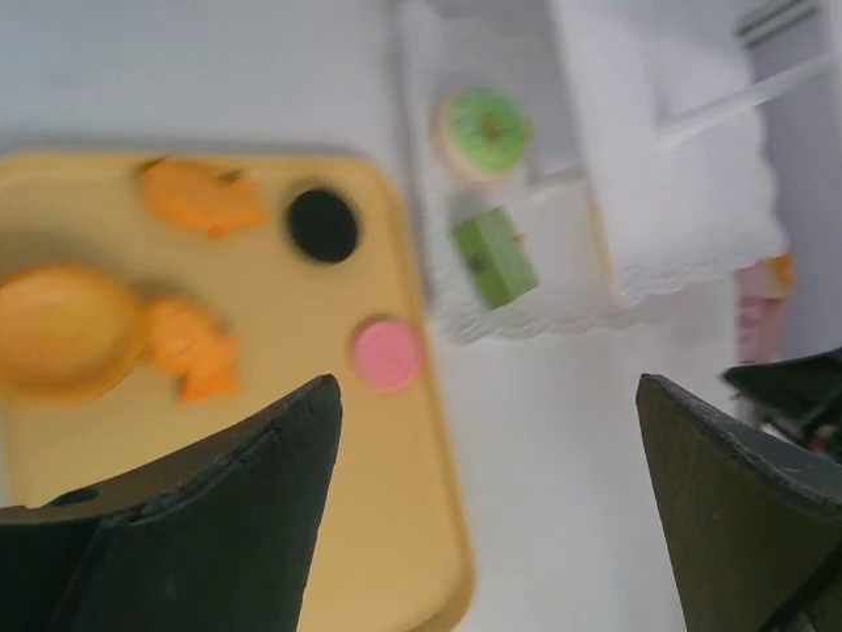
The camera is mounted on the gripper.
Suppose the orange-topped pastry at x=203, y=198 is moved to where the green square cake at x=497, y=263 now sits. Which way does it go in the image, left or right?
Right
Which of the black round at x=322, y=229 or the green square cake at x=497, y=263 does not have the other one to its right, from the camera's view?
The green square cake
